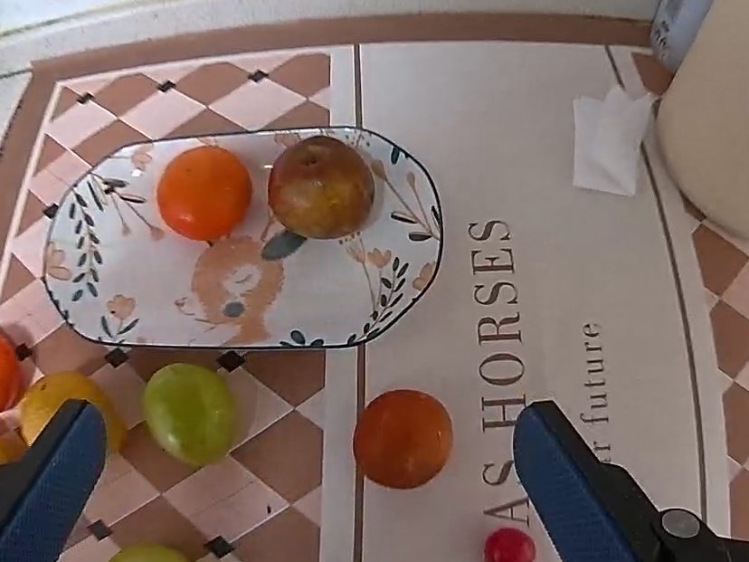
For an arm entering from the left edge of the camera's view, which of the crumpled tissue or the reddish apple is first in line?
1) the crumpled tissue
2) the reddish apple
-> 2
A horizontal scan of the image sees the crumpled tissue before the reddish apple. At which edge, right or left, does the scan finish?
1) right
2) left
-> 2
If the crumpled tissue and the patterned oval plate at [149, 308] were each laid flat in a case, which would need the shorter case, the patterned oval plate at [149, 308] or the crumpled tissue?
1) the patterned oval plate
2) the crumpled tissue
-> 2
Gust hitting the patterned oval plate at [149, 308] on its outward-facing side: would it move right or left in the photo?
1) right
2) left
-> 1
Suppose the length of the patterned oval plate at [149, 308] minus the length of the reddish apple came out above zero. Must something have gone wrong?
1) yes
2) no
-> 2
